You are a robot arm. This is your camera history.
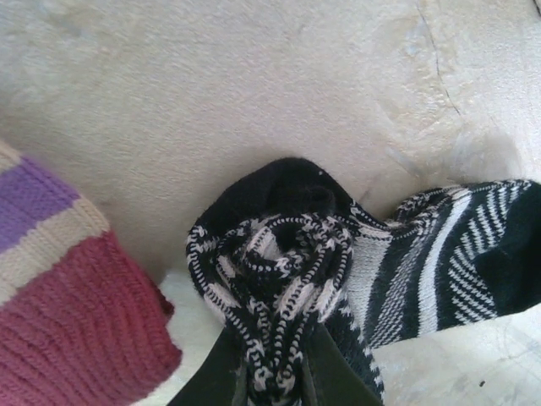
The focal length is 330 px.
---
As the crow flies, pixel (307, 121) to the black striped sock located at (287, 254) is four centimetres.
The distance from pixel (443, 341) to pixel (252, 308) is eighteen centimetres.
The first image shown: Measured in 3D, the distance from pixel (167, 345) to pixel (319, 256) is four centimetres.
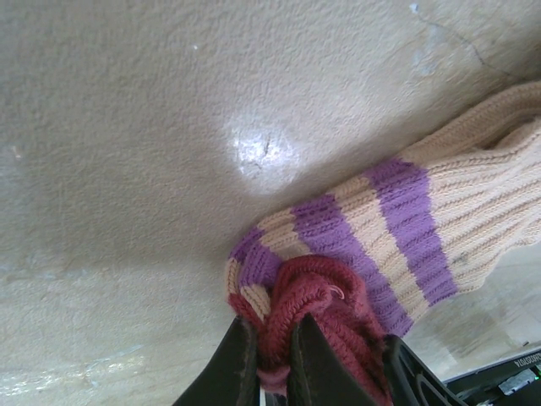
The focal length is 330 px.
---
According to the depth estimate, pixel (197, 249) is nine centimetres from the camera.
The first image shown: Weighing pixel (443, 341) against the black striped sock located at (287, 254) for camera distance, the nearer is the black striped sock located at (287, 254).
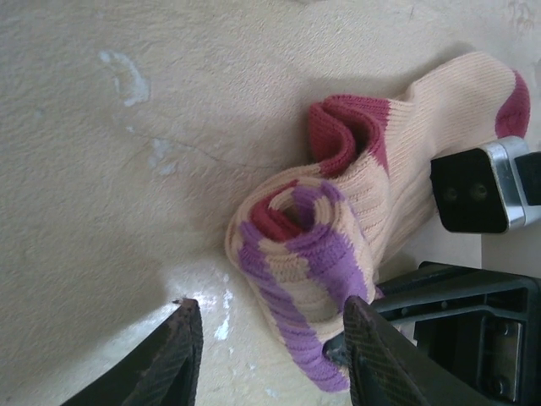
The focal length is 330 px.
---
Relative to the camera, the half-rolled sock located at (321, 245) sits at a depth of nine centimetres.
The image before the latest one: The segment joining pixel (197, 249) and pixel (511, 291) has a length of twenty centimetres.
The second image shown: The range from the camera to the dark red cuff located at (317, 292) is eight centimetres.
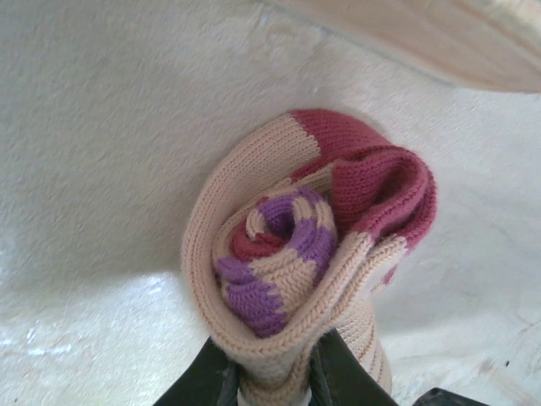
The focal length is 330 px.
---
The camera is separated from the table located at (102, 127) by eight centimetres.
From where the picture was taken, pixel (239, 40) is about nine centimetres away.
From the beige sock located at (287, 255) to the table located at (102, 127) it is six centimetres.
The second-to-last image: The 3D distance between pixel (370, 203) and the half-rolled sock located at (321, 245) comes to three centimetres.
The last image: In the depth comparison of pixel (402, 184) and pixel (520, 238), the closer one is pixel (402, 184).
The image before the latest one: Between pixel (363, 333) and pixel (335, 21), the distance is eleven centimetres.
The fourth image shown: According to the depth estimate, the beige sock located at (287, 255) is seven centimetres from the camera.
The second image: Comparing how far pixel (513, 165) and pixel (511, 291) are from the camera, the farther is pixel (511, 291).
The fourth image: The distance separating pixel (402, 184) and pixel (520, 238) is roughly nineteen centimetres.
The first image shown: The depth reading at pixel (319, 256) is eight centimetres.
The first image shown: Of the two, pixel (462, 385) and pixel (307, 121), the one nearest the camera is pixel (307, 121).
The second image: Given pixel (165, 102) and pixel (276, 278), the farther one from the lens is pixel (276, 278).
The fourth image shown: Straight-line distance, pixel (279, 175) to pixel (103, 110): five centimetres.
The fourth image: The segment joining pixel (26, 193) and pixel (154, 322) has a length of six centimetres.
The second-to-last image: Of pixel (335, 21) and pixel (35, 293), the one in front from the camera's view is pixel (35, 293).
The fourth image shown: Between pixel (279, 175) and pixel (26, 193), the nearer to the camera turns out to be pixel (26, 193).
